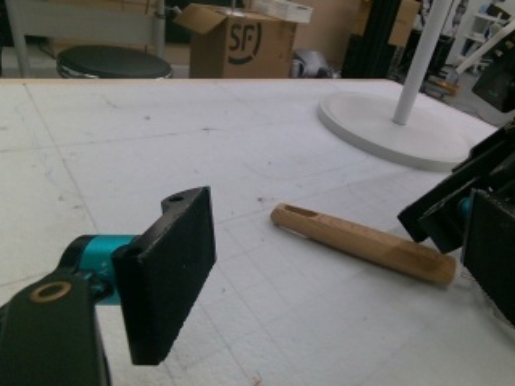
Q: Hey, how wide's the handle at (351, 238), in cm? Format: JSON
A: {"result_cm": 2.1}
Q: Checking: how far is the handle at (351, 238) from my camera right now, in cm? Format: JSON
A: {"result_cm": 22.1}
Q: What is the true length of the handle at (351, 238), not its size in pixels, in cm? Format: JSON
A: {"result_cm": 12.1}
